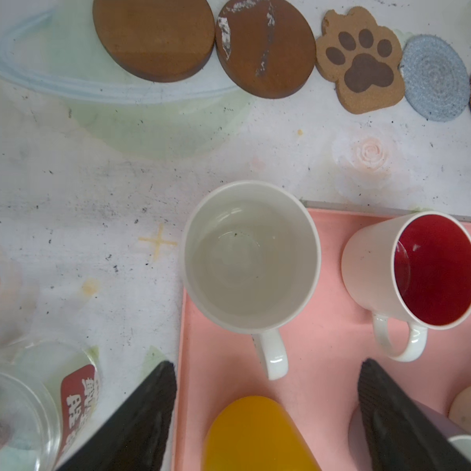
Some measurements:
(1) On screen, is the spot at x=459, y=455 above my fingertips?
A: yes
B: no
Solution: B
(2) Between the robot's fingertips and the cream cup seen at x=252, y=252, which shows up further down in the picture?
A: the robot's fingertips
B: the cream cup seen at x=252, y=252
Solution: A
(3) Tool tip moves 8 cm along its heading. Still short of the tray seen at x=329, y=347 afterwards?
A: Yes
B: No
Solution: A
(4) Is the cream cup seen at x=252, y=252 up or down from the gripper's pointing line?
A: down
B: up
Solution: A
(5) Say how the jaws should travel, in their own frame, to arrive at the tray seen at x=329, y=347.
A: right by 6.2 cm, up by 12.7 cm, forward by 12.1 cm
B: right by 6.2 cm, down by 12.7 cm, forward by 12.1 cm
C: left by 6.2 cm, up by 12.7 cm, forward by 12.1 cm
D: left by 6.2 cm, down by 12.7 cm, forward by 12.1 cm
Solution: B
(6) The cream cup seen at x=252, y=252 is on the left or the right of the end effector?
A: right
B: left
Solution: B
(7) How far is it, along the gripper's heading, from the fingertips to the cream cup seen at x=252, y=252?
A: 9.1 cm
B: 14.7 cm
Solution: B
